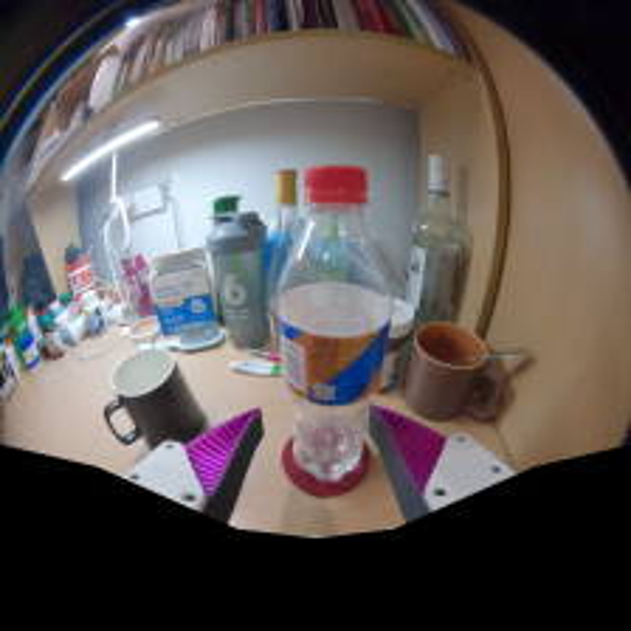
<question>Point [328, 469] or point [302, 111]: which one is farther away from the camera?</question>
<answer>point [302, 111]</answer>
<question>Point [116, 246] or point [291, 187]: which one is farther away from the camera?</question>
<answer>point [116, 246]</answer>
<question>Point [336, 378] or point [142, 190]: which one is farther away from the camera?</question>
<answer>point [142, 190]</answer>
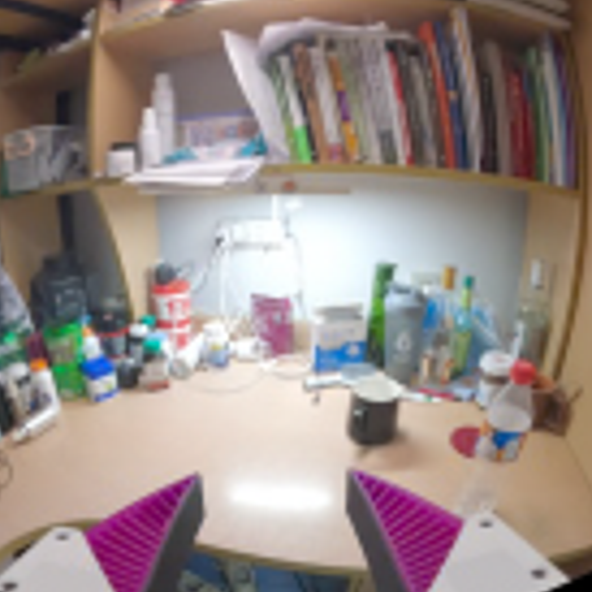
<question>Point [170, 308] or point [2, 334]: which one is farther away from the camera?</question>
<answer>point [170, 308]</answer>
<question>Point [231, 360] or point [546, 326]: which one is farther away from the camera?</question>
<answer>point [231, 360]</answer>
